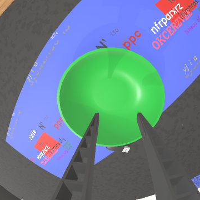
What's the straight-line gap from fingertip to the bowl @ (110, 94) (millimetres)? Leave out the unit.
46
